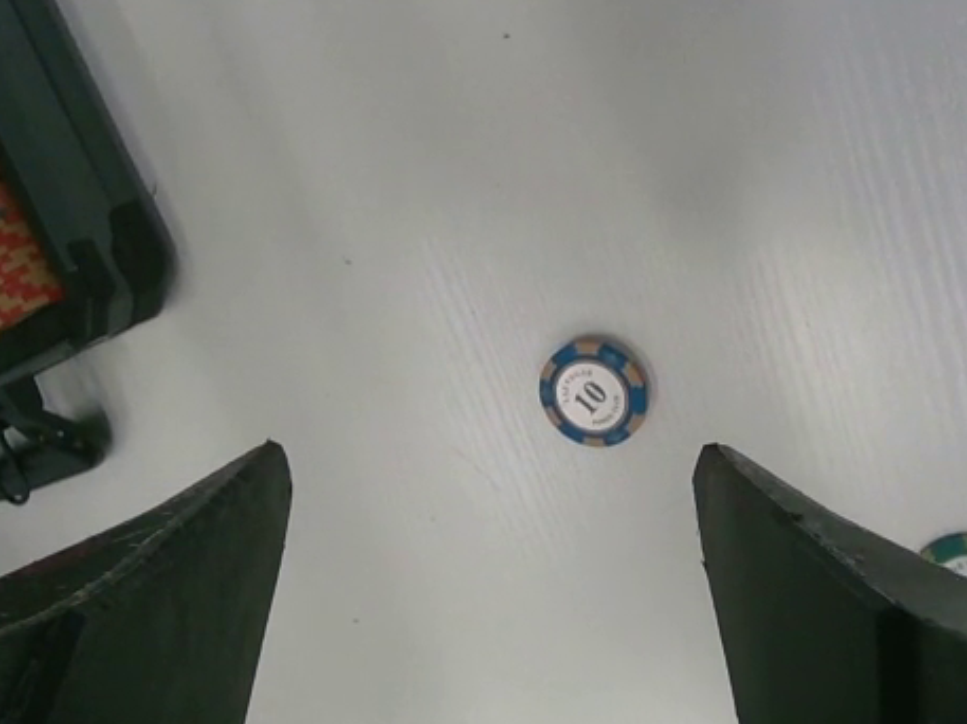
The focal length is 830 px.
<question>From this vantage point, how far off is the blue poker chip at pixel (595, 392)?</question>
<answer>29.5 centimeters</answer>
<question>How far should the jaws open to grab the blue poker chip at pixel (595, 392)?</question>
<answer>3.9 centimeters</answer>
